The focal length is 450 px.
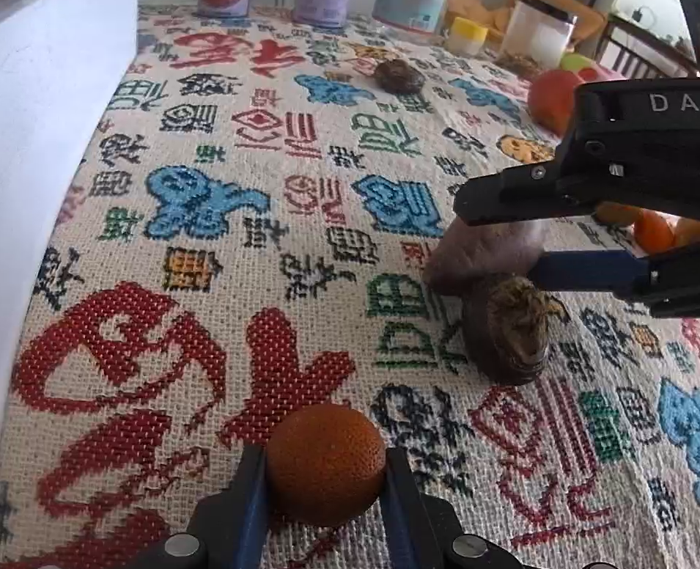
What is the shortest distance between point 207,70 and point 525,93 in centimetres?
35.9

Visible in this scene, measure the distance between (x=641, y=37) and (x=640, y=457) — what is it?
8.419 feet

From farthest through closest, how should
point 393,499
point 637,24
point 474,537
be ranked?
point 637,24 → point 393,499 → point 474,537

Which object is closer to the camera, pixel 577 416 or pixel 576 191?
pixel 576 191

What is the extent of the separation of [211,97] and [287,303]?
19.0 cm

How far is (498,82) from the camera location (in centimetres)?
47.6

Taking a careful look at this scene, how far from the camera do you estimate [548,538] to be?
122 millimetres

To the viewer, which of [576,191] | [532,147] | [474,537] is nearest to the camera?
[474,537]

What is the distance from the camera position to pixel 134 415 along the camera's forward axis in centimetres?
12.3

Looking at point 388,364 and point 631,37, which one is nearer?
point 388,364

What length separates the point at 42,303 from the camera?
141 millimetres

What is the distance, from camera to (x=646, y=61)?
174.6cm

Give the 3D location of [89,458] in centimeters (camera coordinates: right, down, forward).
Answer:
(-7.6, 4.9, 10.9)

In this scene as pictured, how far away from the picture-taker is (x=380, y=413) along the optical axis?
0.144m

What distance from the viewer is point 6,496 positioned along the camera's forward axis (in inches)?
3.64

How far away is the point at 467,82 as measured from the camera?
429 millimetres

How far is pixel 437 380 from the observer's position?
0.518 ft

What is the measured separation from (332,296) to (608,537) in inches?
5.53

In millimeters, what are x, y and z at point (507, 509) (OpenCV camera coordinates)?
(53, 71, 127)

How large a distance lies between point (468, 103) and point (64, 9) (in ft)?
1.085

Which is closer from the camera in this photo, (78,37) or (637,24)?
(78,37)

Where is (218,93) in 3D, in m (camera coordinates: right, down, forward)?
(-0.089, -0.135, 0.287)

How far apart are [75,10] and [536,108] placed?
0.380 m
